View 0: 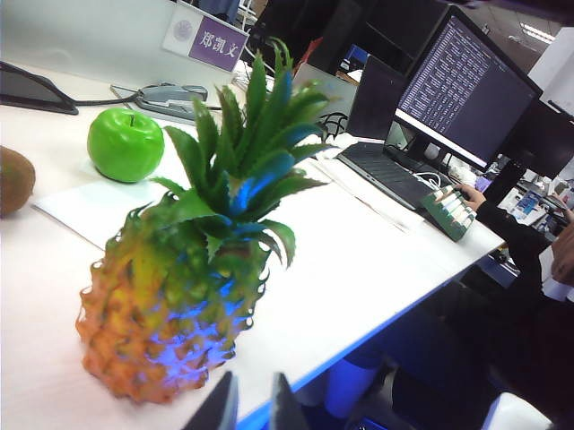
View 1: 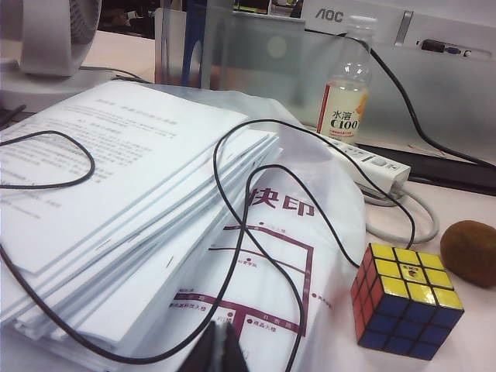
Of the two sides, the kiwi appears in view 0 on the left.
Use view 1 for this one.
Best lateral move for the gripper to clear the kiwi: left.
